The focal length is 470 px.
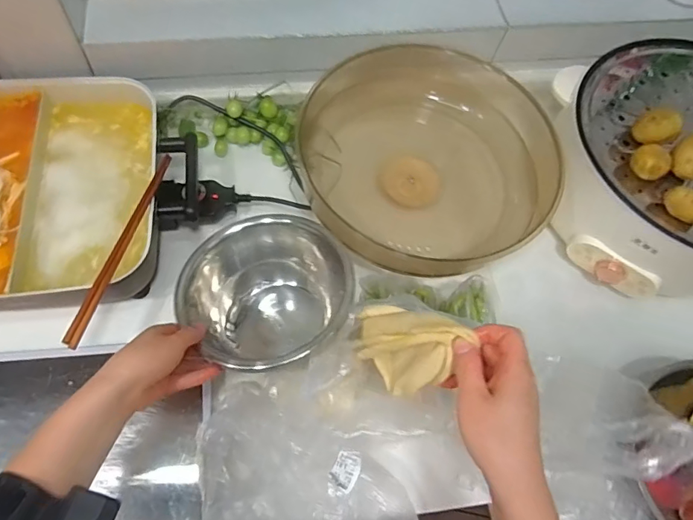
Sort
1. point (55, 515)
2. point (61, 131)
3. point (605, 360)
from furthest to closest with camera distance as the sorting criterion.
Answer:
point (605, 360) → point (61, 131) → point (55, 515)

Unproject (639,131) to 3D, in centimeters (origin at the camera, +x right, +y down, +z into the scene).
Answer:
(36.0, -16.0, 61.6)

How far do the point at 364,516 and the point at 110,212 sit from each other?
46.5cm

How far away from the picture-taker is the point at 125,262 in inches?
21.10

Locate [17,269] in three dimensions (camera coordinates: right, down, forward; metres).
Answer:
(-0.375, 0.010, 0.498)

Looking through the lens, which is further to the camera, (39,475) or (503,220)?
(503,220)

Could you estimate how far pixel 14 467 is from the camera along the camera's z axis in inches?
12.20

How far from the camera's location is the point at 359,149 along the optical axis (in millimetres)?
737

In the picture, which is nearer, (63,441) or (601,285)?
(63,441)

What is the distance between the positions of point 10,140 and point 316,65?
1.425 ft

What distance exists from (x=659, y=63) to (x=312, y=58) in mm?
479

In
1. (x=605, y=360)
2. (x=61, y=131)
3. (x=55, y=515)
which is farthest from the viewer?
(x=605, y=360)

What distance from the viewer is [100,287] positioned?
47.3 cm

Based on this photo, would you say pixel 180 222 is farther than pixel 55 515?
Yes

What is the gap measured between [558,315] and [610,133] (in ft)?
0.81

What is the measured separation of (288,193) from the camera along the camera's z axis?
0.69 metres

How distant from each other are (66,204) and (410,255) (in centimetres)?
45.1

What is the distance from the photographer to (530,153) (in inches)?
28.36

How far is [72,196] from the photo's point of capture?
0.56 m

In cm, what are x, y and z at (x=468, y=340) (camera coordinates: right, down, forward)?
(9.8, 6.6, 39.3)

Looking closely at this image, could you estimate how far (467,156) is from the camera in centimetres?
75.6

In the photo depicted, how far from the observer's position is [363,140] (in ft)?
2.41

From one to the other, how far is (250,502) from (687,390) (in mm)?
560
